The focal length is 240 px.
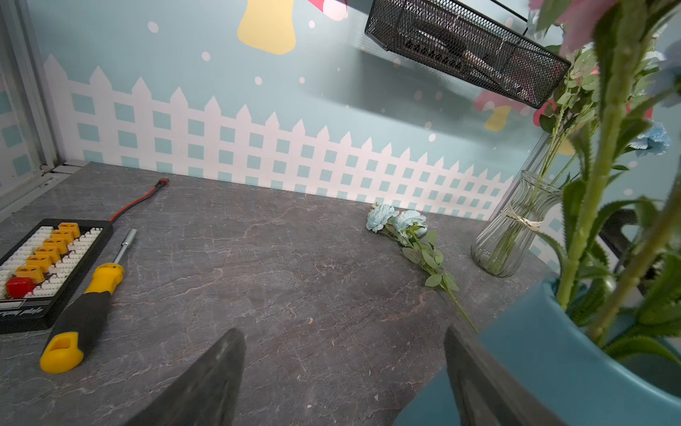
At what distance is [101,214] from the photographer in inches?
14.06

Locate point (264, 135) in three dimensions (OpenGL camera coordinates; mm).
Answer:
(-182, 153, -546)

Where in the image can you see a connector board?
[41, 265]

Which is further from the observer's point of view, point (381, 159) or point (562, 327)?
point (381, 159)

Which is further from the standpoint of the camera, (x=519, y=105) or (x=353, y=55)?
(x=519, y=105)

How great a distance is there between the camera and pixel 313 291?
360 millimetres

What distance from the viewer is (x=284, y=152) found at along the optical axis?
57.7 cm

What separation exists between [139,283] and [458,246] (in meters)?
0.634

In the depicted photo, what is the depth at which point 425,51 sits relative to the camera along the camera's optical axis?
38.1 centimetres

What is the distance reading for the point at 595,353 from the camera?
0.107 metres

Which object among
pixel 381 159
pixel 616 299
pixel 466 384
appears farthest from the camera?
pixel 381 159

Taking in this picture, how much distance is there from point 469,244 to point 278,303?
534 millimetres

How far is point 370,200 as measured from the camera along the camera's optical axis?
2.334 ft

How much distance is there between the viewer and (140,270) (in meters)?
0.304

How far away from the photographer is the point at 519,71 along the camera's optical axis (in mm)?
446

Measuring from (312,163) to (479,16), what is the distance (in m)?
0.416

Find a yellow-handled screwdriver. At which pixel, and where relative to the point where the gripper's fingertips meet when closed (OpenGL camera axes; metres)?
[88,307], offset (-0.247, -0.041, -0.134)

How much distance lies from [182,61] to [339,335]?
525mm

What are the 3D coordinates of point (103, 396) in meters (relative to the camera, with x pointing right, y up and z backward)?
(-0.206, -0.153, -0.204)
